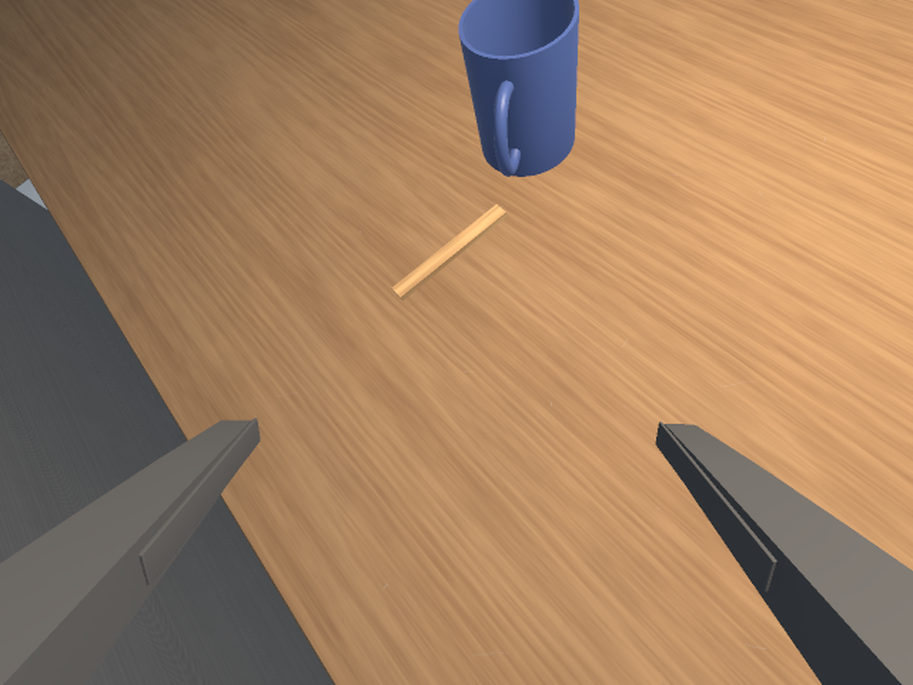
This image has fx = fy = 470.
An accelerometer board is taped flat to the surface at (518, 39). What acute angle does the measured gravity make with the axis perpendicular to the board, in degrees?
90 degrees
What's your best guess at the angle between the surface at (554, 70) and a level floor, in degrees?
90 degrees
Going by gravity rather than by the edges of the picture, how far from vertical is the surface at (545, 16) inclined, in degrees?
0 degrees
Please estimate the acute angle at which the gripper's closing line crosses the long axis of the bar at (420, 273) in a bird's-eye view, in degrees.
39 degrees
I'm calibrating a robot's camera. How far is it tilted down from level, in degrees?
64 degrees
